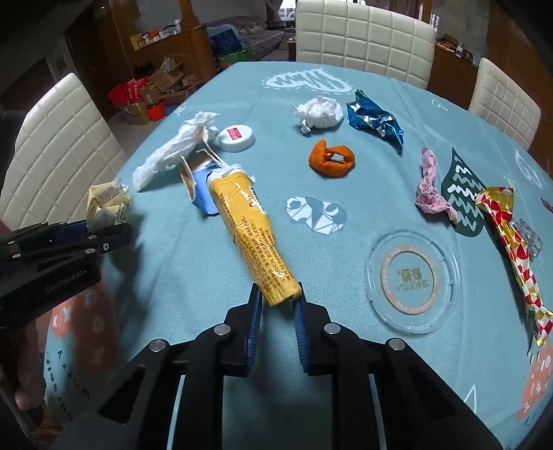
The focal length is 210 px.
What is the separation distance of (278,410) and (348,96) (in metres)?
0.39

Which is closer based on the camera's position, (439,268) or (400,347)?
(400,347)

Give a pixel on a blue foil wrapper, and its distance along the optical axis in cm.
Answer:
(376, 120), 20.6 cm

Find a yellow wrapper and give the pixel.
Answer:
(249, 228)

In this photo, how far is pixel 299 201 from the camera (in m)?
0.18

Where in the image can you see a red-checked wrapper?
(515,242)

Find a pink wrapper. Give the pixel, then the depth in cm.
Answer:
(430,187), 14.9 cm

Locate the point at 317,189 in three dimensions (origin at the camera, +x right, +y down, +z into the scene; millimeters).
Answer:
(36, -40, 182)

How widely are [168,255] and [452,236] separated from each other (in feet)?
0.84

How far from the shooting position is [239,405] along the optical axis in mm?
104

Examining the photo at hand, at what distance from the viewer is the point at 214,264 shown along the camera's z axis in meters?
0.15

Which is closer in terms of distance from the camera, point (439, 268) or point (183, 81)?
point (439, 268)

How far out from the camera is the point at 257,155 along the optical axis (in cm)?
20.8

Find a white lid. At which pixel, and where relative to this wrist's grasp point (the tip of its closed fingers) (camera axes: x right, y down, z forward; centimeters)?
[236,137], offset (-4.4, -14.1, 7.9)

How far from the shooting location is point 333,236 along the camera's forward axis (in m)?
0.16

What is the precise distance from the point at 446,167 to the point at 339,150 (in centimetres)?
15.8

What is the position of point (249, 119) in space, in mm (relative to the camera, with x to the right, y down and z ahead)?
(-35, -151, 246)

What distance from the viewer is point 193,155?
7.66 inches

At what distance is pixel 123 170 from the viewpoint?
0.743 feet

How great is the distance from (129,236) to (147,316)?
0.219 feet

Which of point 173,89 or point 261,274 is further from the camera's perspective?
point 173,89

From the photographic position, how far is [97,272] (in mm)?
86

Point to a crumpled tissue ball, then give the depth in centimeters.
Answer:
[320, 113], 20.2 centimeters
